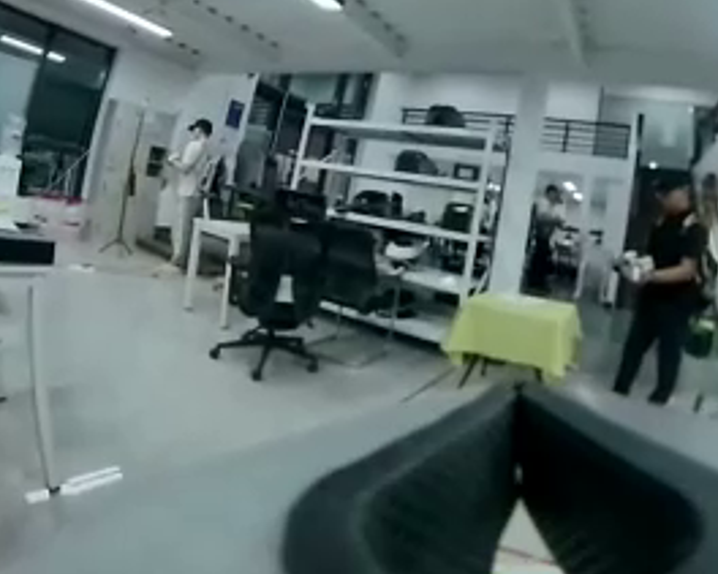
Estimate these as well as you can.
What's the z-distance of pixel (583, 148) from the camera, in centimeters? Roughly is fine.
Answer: roughly 406cm
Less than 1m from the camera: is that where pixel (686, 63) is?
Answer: no
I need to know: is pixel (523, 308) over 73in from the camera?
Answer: yes
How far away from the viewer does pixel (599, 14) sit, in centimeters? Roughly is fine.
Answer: roughly 228cm
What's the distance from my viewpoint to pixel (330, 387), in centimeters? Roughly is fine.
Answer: roughly 265cm
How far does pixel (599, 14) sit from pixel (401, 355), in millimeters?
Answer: roughly 3139mm
